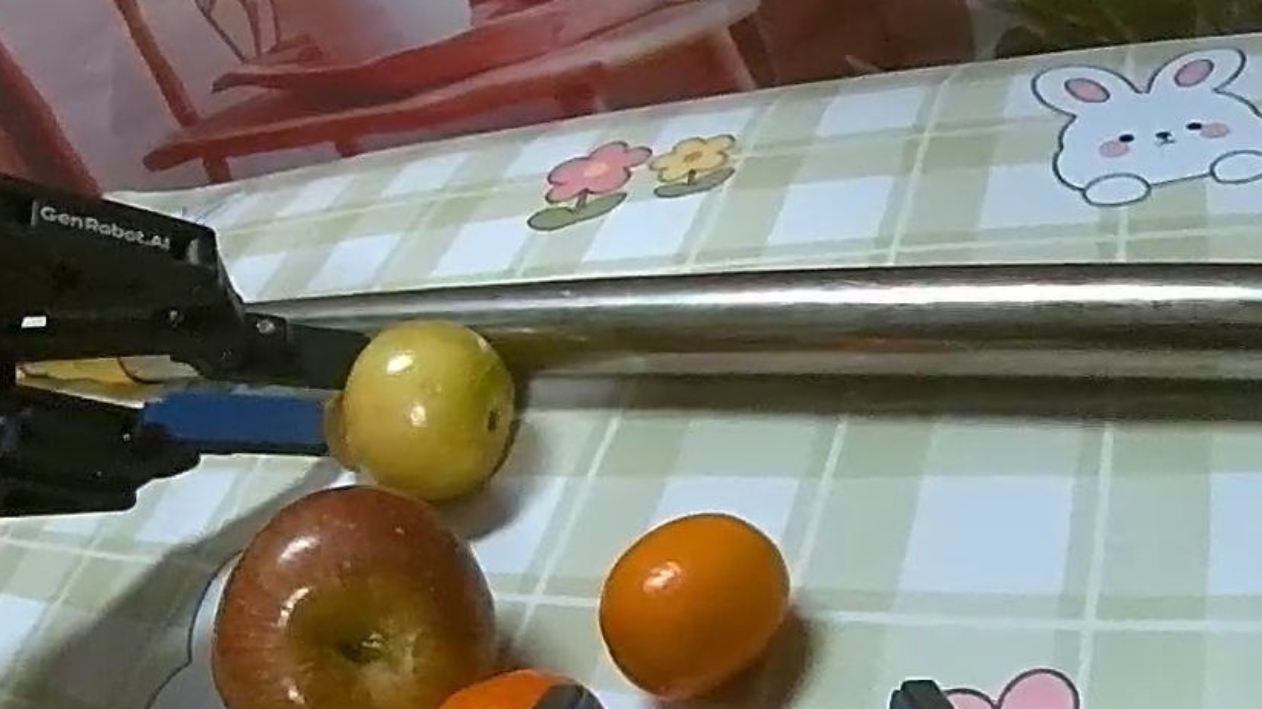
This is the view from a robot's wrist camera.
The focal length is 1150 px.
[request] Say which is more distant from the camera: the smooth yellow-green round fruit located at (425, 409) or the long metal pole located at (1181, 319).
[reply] The smooth yellow-green round fruit.
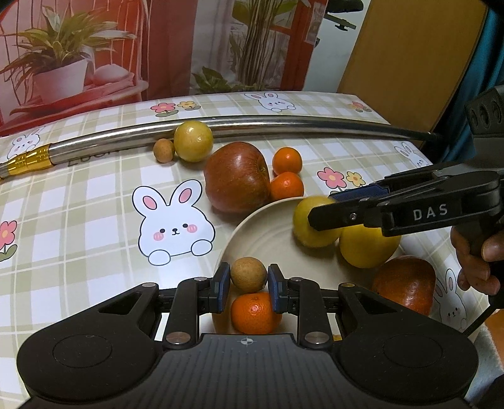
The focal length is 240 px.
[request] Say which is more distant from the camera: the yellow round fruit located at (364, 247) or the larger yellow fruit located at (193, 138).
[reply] The larger yellow fruit.
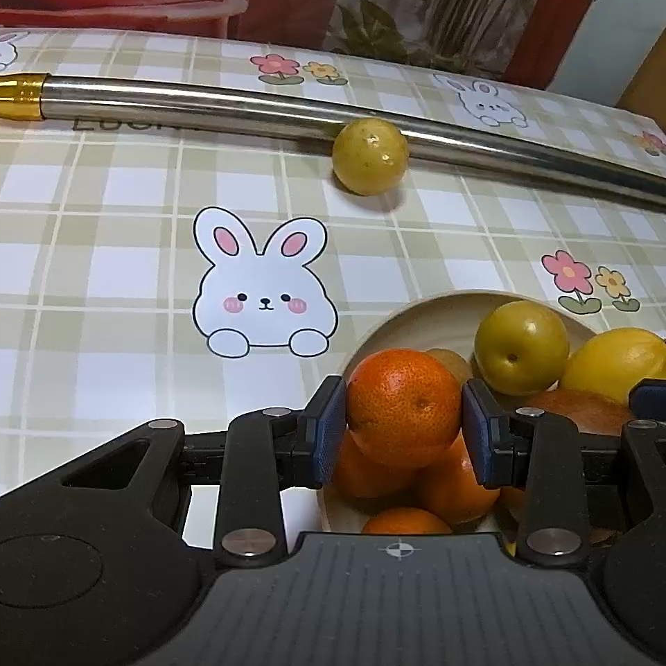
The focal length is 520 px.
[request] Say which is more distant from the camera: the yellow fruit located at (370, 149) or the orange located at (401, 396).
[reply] The yellow fruit.
